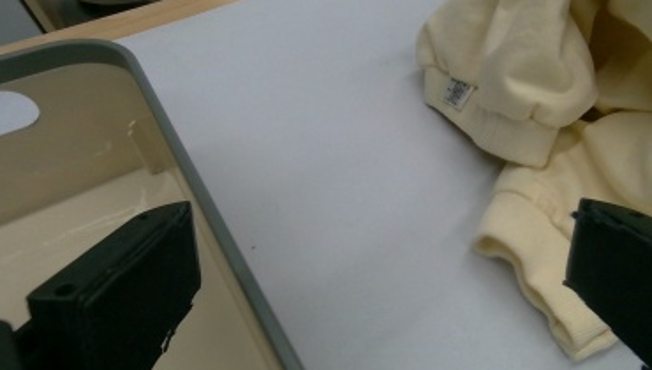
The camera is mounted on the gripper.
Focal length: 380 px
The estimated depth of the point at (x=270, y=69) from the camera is thirty-three centimetres.
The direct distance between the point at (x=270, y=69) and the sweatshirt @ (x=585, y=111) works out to twenty-four centimetres.
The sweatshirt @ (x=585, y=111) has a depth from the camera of twenty-one centimetres.
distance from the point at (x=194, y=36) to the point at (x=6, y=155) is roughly twenty centimetres
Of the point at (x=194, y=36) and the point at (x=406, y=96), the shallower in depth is the point at (x=406, y=96).
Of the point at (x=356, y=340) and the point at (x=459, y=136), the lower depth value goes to the point at (x=356, y=340).
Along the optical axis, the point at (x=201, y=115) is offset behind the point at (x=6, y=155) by eight centimetres.
